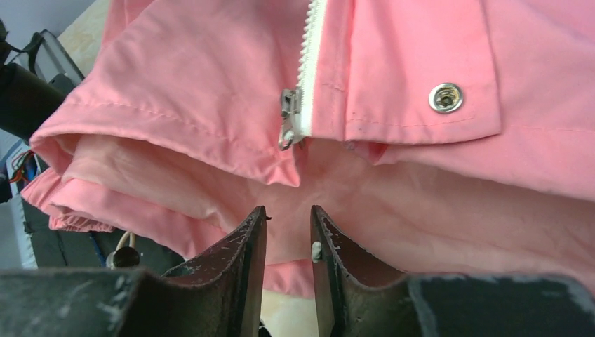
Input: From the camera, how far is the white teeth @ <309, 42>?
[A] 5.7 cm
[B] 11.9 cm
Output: [B] 11.9 cm
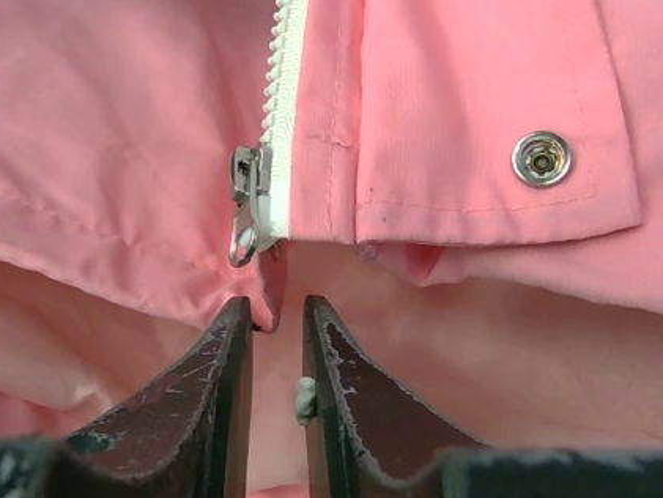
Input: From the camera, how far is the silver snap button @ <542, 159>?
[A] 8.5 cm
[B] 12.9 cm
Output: [B] 12.9 cm
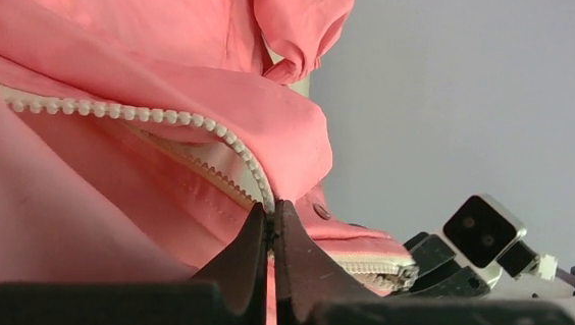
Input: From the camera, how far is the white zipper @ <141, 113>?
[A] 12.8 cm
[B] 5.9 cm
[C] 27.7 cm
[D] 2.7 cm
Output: [A] 12.8 cm
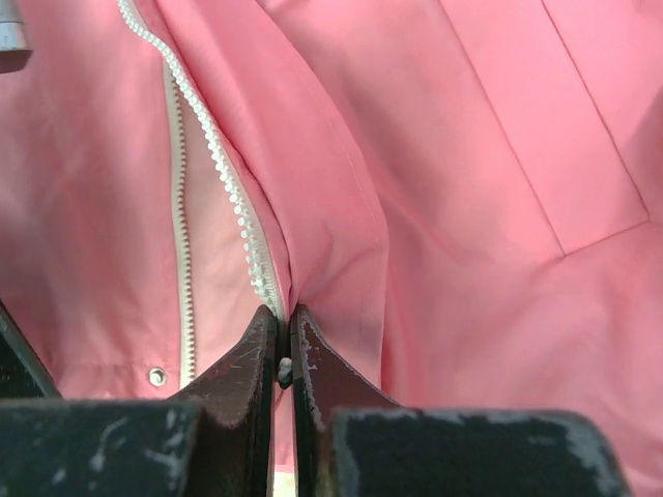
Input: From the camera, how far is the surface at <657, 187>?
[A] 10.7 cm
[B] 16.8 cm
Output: [B] 16.8 cm
